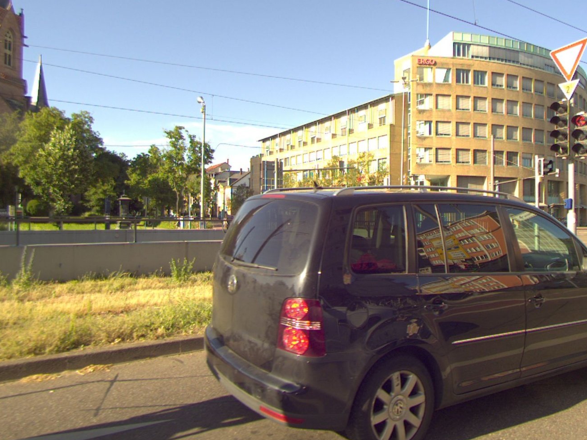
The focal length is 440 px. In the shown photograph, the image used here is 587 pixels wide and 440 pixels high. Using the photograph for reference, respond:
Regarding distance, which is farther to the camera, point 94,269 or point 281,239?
point 94,269

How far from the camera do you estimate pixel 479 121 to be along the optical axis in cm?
6022

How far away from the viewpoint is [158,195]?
2535 inches

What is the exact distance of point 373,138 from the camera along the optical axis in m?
72.2

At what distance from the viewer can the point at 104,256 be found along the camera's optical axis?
28.2 ft

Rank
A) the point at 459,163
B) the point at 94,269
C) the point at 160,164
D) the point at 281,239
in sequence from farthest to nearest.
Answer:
the point at 459,163
the point at 160,164
the point at 94,269
the point at 281,239

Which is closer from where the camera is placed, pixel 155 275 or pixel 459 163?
pixel 155 275

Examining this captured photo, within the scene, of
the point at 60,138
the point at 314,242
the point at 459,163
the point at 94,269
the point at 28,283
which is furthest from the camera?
the point at 459,163

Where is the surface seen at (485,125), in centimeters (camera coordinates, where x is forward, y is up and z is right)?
(6027, 1258, 2673)

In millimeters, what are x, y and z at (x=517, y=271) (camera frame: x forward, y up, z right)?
(3284, -368, 1679)

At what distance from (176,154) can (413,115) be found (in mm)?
31357

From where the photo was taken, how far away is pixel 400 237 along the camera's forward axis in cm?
271

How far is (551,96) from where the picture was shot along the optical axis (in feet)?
29.4

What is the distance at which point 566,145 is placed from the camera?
8801 millimetres

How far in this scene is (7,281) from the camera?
7800mm

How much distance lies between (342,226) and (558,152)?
791cm

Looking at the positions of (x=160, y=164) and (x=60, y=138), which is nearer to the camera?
(x=60, y=138)

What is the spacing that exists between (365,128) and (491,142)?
20.7 meters

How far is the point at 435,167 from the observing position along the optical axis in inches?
2322

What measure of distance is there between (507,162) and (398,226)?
66.3m

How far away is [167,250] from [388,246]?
706 cm

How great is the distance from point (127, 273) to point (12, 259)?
1.93 meters

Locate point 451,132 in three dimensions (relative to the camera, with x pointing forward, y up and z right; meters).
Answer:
(59.18, 11.45, 21.51)
